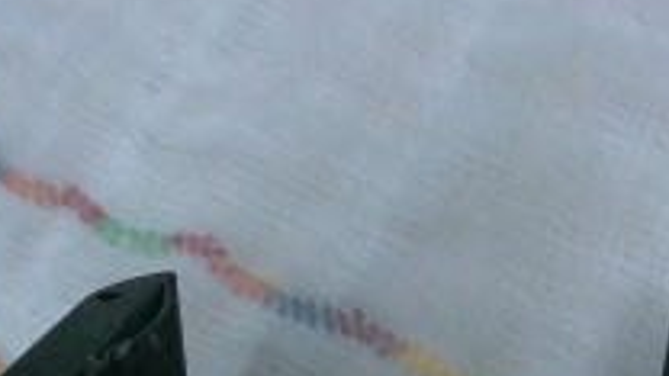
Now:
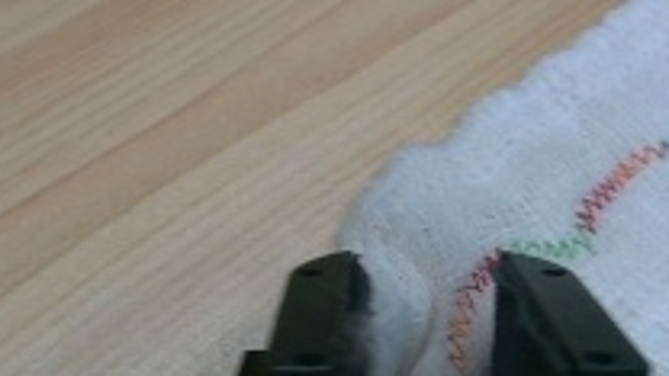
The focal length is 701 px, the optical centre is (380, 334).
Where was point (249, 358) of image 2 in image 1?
on the gripper
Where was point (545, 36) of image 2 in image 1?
out of view
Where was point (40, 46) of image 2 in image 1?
out of view
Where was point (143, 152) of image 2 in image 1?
out of view
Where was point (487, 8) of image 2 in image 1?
out of view
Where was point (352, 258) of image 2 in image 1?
on the gripper
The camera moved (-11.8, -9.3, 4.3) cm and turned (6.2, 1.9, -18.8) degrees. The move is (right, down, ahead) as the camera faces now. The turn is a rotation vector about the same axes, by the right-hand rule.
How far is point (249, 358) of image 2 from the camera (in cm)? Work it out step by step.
Same point in image 1: it moves with the camera, so can't triangulate
Depth ≈ 8.9 cm
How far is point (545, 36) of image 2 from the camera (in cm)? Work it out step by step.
Same point in image 1: out of view, so can't triangulate
Depth ≈ 14.6 cm
